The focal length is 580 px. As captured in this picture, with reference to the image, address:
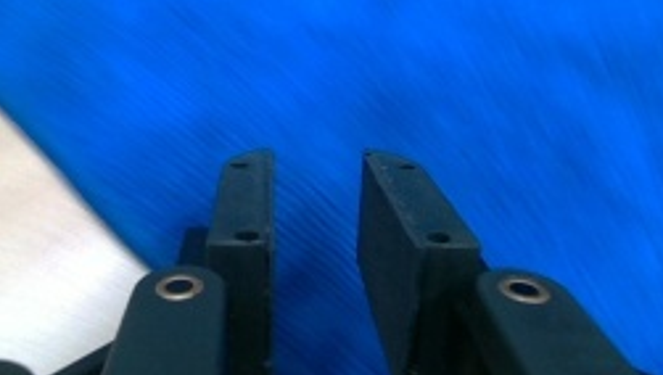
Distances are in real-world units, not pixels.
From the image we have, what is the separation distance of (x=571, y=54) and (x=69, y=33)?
149 millimetres

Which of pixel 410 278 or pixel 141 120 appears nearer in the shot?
pixel 410 278

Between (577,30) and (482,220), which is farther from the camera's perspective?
(577,30)

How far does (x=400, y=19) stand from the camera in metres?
0.179

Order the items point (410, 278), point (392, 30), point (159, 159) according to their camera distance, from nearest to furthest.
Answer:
point (410, 278), point (159, 159), point (392, 30)

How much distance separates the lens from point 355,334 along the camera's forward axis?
0.405ft

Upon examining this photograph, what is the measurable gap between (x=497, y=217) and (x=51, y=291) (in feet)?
0.357

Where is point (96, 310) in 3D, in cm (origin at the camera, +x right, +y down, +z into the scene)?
(-5.3, 2.8, 12.6)

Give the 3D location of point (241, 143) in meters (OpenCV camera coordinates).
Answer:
(-0.024, -0.012, 0.149)

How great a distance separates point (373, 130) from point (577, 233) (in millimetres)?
56

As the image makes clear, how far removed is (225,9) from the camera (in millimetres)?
170

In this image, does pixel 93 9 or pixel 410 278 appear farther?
pixel 93 9

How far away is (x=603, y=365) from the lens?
2.41 inches

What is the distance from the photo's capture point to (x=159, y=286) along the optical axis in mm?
68

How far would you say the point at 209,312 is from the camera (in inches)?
2.54

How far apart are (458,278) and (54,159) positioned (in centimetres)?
11.1

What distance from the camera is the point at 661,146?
0.546 ft

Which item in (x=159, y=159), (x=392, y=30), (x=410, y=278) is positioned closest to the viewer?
(x=410, y=278)

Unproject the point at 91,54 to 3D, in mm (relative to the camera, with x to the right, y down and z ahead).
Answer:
(-69, -38, 156)

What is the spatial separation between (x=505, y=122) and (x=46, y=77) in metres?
0.131

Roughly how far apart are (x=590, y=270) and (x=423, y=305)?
7.8cm

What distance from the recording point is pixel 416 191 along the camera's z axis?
9.1 cm

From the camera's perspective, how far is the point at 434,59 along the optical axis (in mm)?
175
